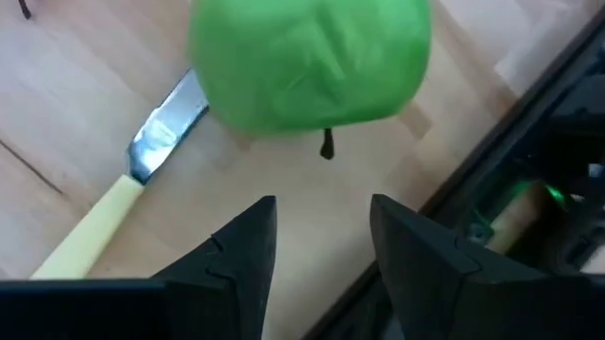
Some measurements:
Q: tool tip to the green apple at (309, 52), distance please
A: The green apple at (309, 52) is 5.3 centimetres away.
